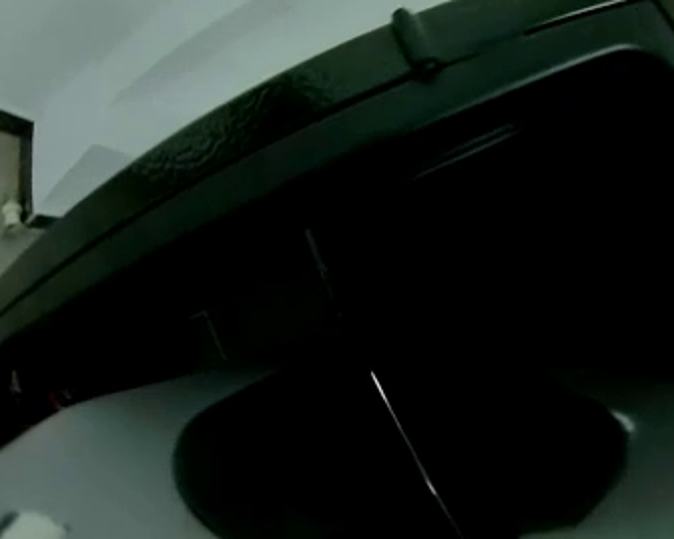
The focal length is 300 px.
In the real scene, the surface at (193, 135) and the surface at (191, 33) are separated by 25.3 in, point to point.
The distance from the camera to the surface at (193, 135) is 3.5 in.
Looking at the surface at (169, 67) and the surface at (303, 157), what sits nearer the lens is the surface at (303, 157).
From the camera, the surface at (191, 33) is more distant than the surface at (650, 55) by 17.6 in.
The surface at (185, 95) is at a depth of 21.0 in.
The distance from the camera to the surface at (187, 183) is 3.6 in.
